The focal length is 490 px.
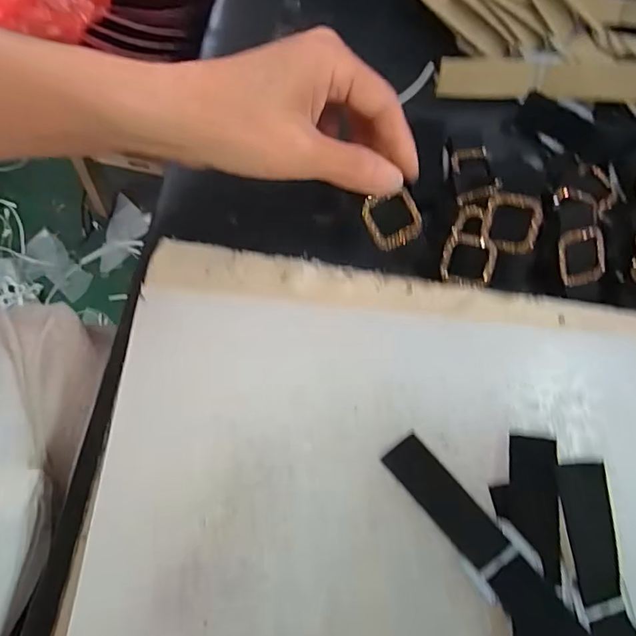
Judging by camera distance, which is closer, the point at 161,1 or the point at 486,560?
the point at 486,560

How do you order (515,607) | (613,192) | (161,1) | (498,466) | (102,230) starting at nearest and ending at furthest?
(515,607) < (498,466) < (613,192) < (161,1) < (102,230)

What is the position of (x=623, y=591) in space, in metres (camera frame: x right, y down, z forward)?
(0.130, 0.116, 0.208)

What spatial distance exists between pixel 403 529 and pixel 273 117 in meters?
0.187

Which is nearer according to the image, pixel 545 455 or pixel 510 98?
pixel 545 455

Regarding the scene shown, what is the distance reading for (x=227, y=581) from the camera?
0.209m

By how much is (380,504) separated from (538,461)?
7.1 cm

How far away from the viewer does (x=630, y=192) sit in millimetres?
289

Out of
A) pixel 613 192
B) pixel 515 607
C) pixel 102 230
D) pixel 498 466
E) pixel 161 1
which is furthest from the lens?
pixel 102 230

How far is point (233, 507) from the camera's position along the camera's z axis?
0.217 meters

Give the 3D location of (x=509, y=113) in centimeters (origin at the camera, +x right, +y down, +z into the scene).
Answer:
(12.7, -13.6, 32.4)

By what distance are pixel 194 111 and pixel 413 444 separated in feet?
0.573

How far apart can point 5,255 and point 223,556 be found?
1095 millimetres

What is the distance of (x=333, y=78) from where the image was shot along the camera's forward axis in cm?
22.2

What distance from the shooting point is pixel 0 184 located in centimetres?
113.1

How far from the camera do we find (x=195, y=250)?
0.883 ft

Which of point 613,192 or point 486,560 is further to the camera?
point 613,192

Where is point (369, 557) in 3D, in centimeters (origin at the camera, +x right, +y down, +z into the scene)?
(2.2, 10.3, 21.1)

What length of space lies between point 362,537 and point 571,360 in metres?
0.131

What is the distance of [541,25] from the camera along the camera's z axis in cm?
30.8

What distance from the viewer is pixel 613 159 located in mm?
298

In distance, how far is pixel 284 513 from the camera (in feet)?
0.712

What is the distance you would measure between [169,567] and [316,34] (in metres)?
0.245
